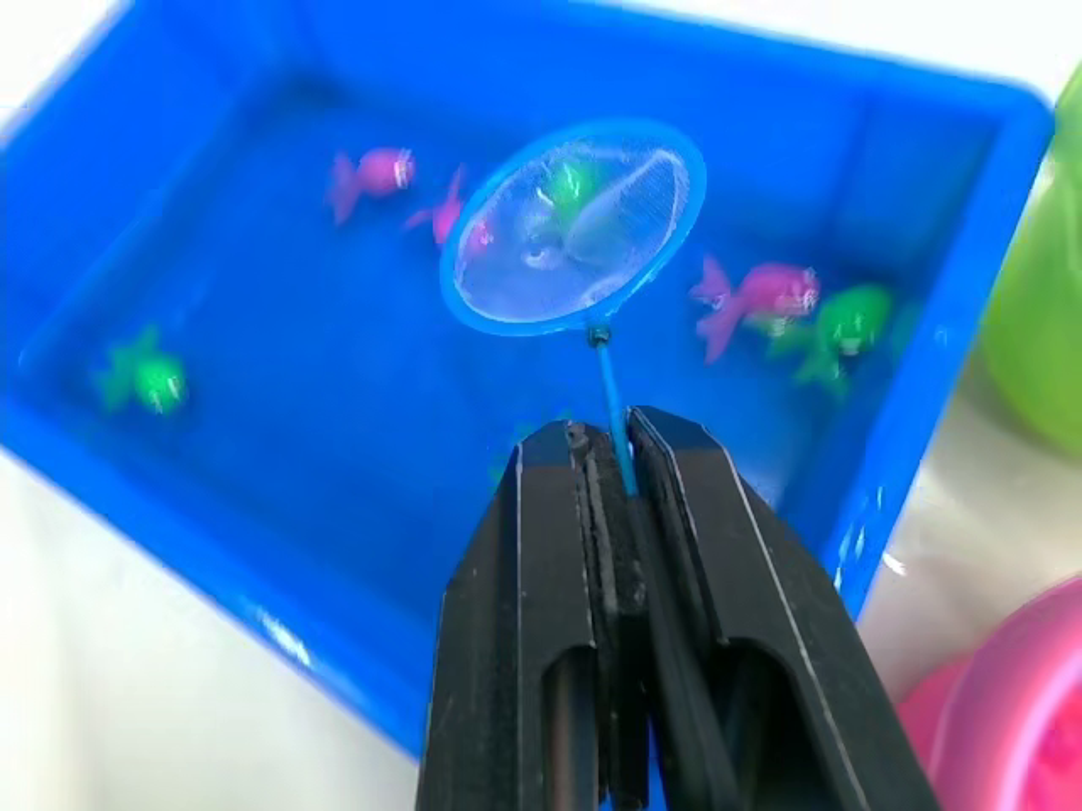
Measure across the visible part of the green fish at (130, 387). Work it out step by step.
Actual size ≈ 3.2 cm
Opposite edges: (104, 405), (176, 359)
Size in pixels = √((176 − 104)² + (405 − 359)²) = 85 px
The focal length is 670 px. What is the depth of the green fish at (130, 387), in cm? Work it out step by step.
Distance = focal length × actual size / size in pixels = 670 × 3.2 / 85 = 25.2 cm
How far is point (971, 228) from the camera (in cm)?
14.9
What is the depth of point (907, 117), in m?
0.169
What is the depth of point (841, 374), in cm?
19.3
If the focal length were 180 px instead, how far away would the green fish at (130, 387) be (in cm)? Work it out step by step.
Distance = focal length × actual size / size in pixels = 180 × 3.2 / 85 = 6.8 cm
